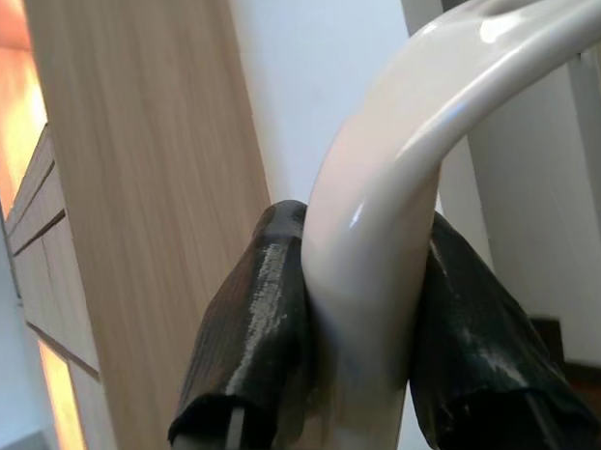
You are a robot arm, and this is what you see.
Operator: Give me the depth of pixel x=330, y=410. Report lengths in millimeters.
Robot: It's 70 mm away.
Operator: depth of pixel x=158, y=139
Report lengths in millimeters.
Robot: It's about 889 mm away.
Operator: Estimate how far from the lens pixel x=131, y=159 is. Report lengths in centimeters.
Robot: The camera is 85.8 cm from pixel x=131, y=159.
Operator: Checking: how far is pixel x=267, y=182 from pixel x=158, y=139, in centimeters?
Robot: 28.5 cm
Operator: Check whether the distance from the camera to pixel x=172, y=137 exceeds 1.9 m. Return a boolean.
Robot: False
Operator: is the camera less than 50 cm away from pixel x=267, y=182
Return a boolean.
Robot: False
